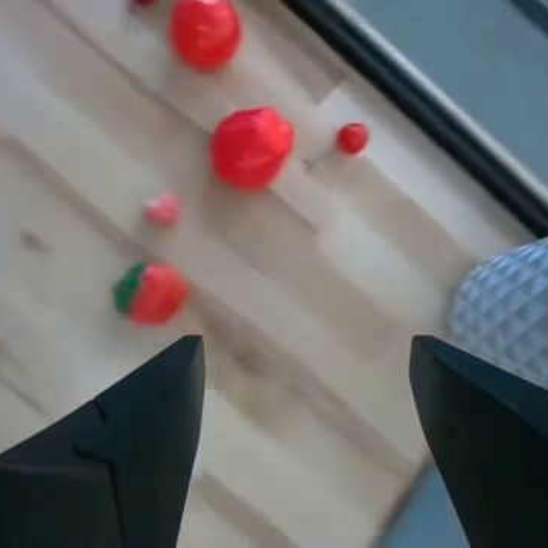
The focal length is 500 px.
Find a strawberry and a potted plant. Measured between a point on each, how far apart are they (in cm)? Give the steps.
Strawberry: at (151, 293), depth: about 32.2 cm
Potted plant: at (519, 329), depth: about 30.7 cm
Difference in the image plane: about 23.3 cm
Depth difference = 32.2 - 30.7 = 1.5 cm
Distance = sqrt(difference in the image plane^2 + depth difference^2) = sqrt(23.3^2 + 1.5^2) = 23.3 cm
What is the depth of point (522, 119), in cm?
143.3
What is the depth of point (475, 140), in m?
0.410
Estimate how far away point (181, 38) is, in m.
0.358
